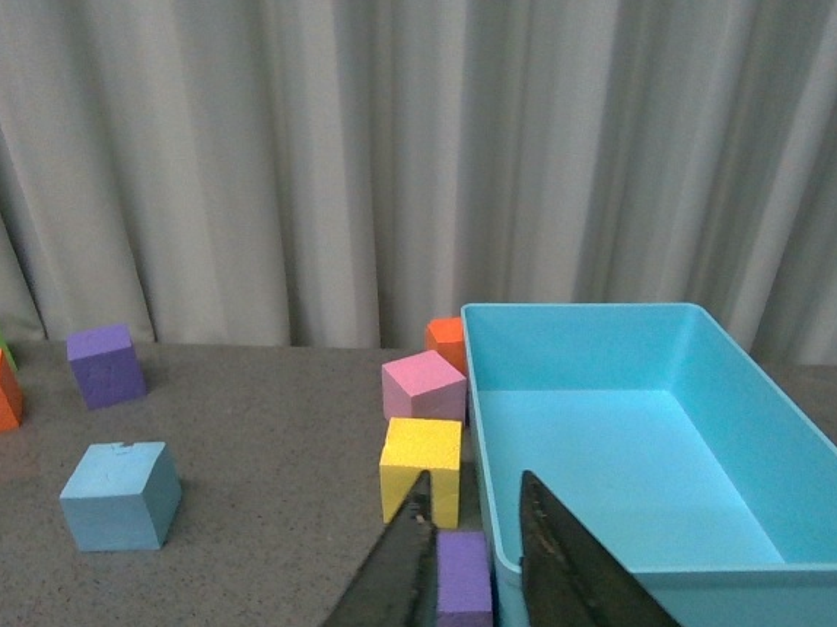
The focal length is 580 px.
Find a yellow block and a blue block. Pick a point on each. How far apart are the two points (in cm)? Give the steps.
Yellow block: at (419, 444), depth: about 45.1 cm
Blue block: at (120, 497), depth: about 41.2 cm
Offset across the image: about 21.6 cm
Depth offset = 45.1 - 41.2 = 3.9 cm
Straight-line distance = sqrt(offset across the image^2 + depth offset^2) = sqrt(21.6^2 + 3.9^2) = 21.9 cm
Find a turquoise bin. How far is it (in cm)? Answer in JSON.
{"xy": [665, 439], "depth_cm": 55.4}
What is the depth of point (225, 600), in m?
0.405
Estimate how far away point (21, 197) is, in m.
0.647
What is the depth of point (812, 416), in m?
0.593
